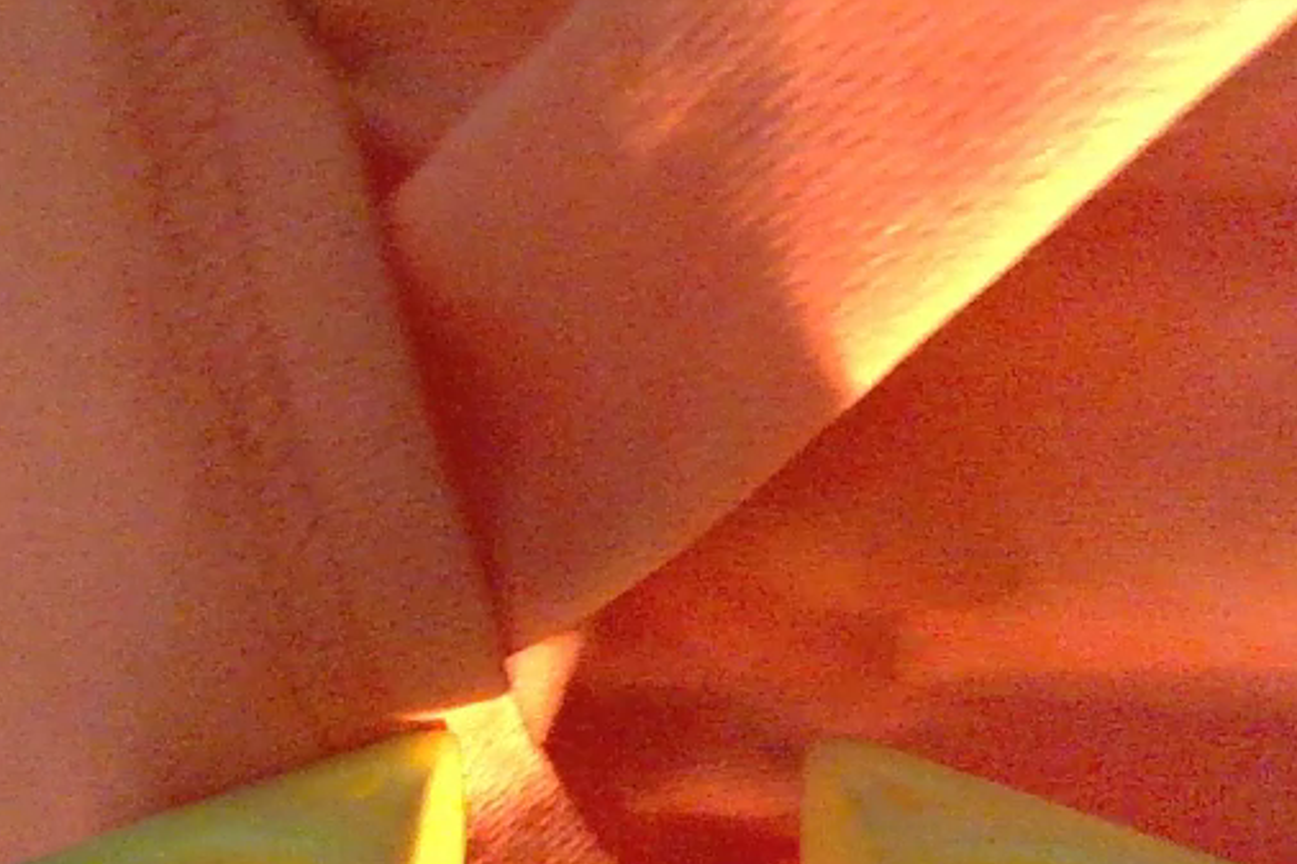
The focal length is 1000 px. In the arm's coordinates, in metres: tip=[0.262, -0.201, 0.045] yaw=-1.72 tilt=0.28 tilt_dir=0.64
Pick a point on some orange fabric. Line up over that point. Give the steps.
Orange fabric: pixel (1234, 606)
Spot straight below the gripper: (669, 672)
Error right in the image ≈ 0.058 m
Error up in the image ≈ 0.013 m
Image right, in the arm's axes = (cos(yaw), sin(yaw)) = (cos(-1.72), sin(-1.72)) = (-0.149, -0.989)
Image up, in the arm's axes = (-sin(yaw), cos(yaw)) = (0.989, -0.149)
Move = error right × image right + error up × image up = 0.058 × (-0.149, -0.989) + 0.013 × (0.989, -0.149) = (0.004, -0.059) m
Target = tip + move = (0.262, -0.201) + (0.004, -0.059) = (0.266, -0.260) m
Length of the move = √(0.004² + (-0.059)²) = 0.059 m
Lined up already (within 0.02 m)? 0.059 ≥ 0.02, so no
